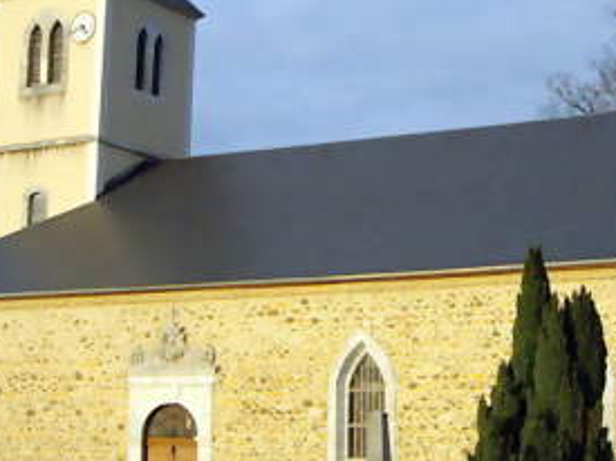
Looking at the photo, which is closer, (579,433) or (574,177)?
(579,433)

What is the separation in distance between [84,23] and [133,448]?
425 inches

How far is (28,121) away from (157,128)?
113 inches

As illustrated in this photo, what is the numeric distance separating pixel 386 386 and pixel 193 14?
13.9 meters

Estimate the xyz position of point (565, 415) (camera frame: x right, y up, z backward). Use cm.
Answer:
(343, -246, -1907)

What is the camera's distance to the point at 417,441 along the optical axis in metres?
23.2

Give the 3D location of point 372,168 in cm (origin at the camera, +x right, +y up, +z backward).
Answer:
(126, 119, -2778)

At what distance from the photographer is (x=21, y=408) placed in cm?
2781

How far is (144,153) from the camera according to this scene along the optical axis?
32.9 meters

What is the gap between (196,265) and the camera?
2637 centimetres

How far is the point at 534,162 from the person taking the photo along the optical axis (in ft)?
84.2

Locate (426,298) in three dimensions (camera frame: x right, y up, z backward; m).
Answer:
(1.94, -1.11, -23.45)

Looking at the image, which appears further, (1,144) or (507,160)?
(1,144)

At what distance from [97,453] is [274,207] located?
5536mm

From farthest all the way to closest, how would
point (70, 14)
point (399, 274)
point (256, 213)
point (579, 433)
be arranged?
1. point (70, 14)
2. point (256, 213)
3. point (399, 274)
4. point (579, 433)

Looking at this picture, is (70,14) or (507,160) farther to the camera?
(70,14)

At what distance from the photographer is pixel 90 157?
3160cm

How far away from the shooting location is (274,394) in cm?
2485

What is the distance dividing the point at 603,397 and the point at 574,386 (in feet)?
6.89

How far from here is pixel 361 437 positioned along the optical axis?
78.8ft

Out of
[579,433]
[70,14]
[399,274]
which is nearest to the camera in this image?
[579,433]

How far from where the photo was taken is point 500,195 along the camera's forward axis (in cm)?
2486

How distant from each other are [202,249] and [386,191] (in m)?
3.57
